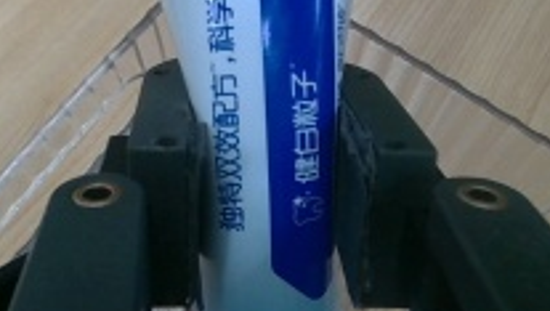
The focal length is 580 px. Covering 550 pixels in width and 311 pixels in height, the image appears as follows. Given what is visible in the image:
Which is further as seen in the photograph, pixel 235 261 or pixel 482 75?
pixel 482 75

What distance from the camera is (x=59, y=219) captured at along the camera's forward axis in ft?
0.227

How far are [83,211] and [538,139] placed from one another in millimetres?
201

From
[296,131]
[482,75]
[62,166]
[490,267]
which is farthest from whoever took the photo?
[482,75]

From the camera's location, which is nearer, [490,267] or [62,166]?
[490,267]

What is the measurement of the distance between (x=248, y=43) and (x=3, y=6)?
0.209 meters

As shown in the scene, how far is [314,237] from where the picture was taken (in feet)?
0.304

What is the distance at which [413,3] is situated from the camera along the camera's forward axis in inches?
10.03

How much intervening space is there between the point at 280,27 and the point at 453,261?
0.038 meters

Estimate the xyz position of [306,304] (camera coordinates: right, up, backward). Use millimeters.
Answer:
(5, -23, -93)

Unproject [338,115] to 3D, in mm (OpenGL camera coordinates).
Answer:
(10, 7, -93)

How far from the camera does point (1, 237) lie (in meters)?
0.203

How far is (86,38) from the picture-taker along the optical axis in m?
0.241

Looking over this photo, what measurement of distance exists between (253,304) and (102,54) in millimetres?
176

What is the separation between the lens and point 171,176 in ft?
0.265

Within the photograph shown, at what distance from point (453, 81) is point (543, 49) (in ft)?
0.139

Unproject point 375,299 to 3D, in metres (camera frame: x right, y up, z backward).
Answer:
(0.015, -0.021, -0.089)

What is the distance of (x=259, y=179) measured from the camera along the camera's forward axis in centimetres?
8.8

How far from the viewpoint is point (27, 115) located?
0.224 meters

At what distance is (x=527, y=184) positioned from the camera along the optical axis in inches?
8.68

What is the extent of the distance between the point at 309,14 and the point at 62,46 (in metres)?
0.186

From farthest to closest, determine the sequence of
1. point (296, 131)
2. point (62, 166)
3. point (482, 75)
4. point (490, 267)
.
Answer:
point (482, 75)
point (62, 166)
point (296, 131)
point (490, 267)

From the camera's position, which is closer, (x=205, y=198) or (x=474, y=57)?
(x=205, y=198)
